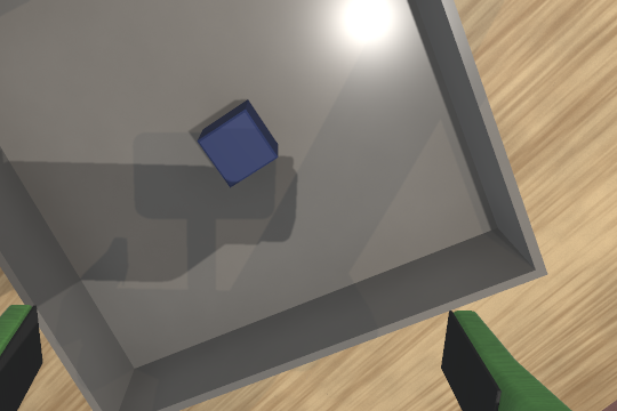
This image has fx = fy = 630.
How far does the bin @ (155, 218) sit from the gripper fingertips? ~0.230 m
Q: Based on the wrist camera image, which vertical direction must the end effector shift to point directly at the spot at pixel (410, 47)? Up
Before grasping the spot at pixel (410, 47), should you move the gripper right? Answer yes or no. Yes
In this image, how far are the gripper's fingertips from the cube @ (239, 144)? ~0.184 m
In its own camera frame, must the tool tip rise or drop to point straight at the spot at pixel (302, 107)? Up
